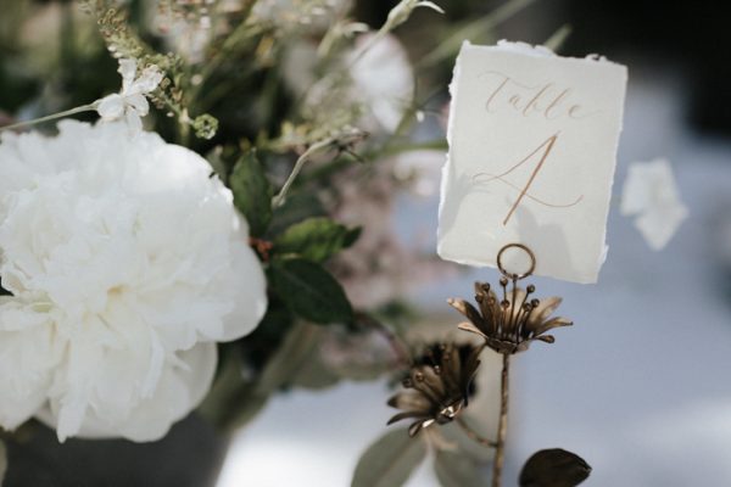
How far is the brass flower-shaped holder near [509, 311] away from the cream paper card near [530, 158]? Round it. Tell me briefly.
Around 8 centimetres.
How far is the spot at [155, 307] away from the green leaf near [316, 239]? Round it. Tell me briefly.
Around 11 centimetres.
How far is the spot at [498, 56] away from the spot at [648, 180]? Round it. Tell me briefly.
Around 17 centimetres.
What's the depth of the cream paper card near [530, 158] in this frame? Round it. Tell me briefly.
61 centimetres from the camera.
